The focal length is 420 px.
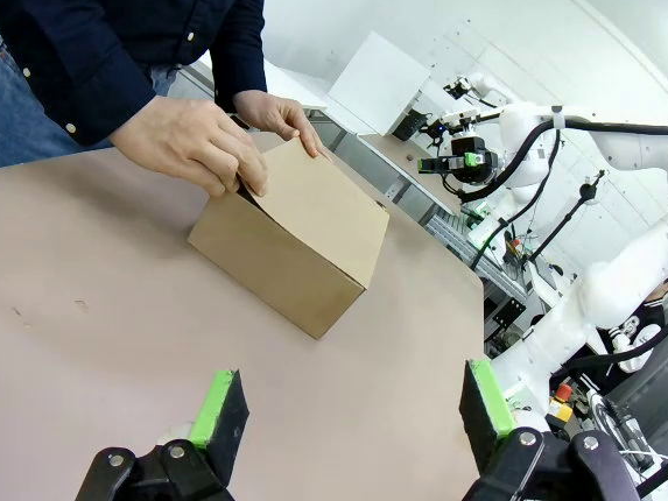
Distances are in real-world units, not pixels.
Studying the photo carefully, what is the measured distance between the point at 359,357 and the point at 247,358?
5.87 inches

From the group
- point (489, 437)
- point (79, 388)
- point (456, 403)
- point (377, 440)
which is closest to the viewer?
point (489, 437)

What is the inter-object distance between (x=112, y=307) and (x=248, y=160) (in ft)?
0.596

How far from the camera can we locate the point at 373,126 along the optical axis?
224.2cm

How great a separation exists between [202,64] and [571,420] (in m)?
1.389

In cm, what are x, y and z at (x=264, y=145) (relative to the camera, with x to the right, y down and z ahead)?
(-13.4, -20.3, 78.9)

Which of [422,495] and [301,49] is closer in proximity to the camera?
[422,495]

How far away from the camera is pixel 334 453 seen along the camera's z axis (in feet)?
1.119

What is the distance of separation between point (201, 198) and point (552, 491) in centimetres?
50.1

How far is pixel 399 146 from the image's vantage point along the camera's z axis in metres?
2.275

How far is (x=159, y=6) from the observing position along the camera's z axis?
0.450m

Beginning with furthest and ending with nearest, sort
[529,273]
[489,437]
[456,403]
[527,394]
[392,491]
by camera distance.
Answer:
[529,273], [527,394], [456,403], [392,491], [489,437]

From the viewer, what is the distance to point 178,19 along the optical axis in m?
0.491

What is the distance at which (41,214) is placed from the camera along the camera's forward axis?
1.070 feet

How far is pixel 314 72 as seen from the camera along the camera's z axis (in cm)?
313.0

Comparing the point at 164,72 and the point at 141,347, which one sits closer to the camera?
the point at 141,347

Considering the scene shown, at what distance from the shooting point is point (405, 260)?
779mm

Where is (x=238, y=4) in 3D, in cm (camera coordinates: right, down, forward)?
(-15.9, -41.5, 61.4)

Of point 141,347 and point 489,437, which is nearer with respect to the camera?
point 489,437

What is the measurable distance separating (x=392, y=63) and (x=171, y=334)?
2075 mm

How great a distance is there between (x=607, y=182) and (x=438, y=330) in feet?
10.233

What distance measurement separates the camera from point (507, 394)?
81.7 centimetres

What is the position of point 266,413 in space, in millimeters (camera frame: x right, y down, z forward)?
(-56, 137, 334)
